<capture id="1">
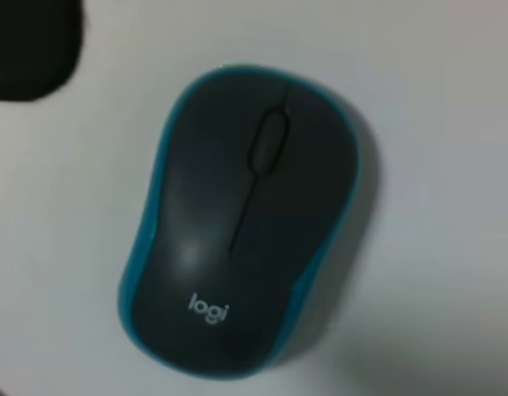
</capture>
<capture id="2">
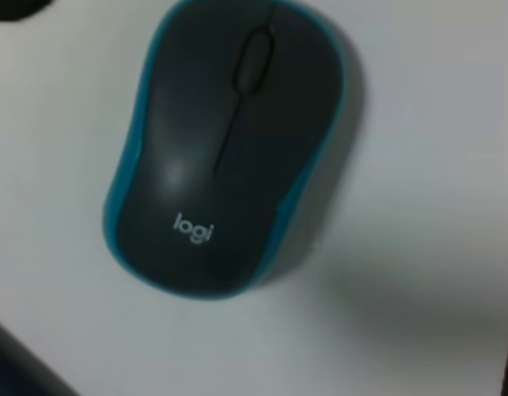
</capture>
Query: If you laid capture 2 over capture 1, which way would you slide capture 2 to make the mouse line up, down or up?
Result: down
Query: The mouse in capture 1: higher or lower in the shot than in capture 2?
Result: lower
